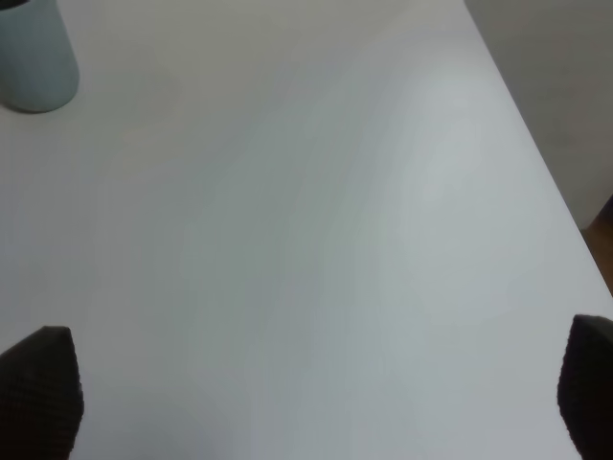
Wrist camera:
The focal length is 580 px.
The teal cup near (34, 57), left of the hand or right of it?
Left.
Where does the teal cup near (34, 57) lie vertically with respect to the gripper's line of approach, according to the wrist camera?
0.033m up.
